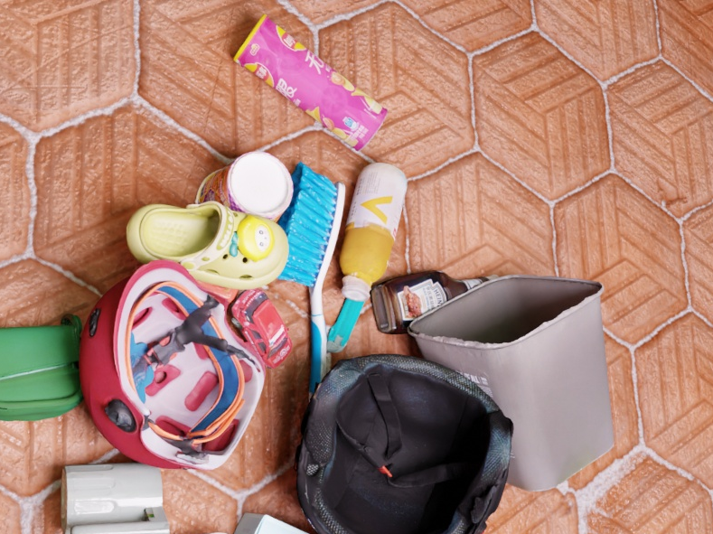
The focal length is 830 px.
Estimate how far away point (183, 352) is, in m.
0.845
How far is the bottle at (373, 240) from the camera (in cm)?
110.1
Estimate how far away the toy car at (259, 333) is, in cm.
101.7
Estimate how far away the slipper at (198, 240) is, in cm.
93.5
